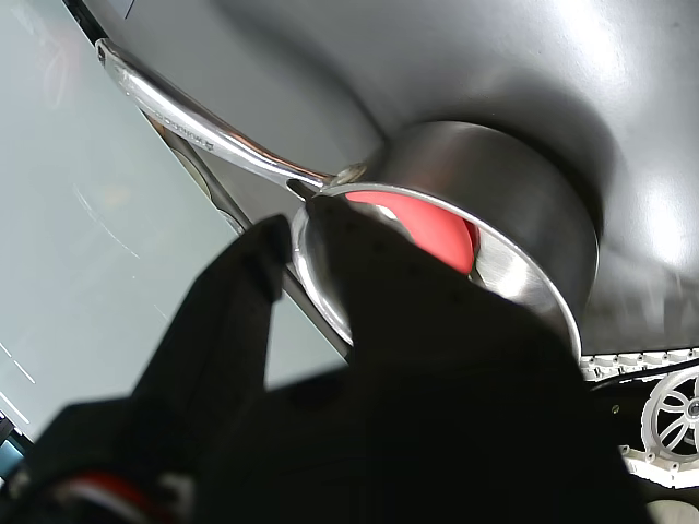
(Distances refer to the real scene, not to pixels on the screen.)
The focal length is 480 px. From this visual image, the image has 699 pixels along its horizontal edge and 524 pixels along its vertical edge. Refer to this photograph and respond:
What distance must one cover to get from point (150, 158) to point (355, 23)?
1.140 ft

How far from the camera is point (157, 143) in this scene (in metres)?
0.540

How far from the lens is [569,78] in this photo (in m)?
0.227

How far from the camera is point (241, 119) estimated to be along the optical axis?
440 millimetres

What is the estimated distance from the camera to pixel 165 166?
1.786ft

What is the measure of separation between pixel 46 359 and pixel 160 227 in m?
0.215

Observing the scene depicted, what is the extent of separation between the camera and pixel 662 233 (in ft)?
0.836

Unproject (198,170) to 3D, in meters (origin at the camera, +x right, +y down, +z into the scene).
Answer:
(-0.173, -0.116, 0.553)

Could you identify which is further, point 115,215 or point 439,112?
point 115,215

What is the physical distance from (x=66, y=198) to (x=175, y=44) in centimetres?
21.7

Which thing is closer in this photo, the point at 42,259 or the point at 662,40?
the point at 662,40

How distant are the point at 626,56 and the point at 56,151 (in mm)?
562

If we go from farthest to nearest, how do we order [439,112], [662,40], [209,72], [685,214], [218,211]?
[218,211] > [209,72] > [439,112] > [685,214] > [662,40]

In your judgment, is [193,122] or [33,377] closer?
[193,122]

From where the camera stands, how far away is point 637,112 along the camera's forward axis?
21.3 cm

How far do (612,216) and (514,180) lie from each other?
0.095 metres

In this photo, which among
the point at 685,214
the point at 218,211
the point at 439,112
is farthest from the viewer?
the point at 218,211

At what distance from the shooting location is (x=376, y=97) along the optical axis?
32.8 centimetres

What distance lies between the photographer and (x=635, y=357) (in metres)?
0.331

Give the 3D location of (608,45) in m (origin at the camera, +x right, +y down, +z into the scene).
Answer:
(0.148, -0.121, 0.196)

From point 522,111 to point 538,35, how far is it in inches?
2.23

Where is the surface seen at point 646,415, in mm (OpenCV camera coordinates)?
(243, 119, 287)

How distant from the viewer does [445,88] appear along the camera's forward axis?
28.7cm
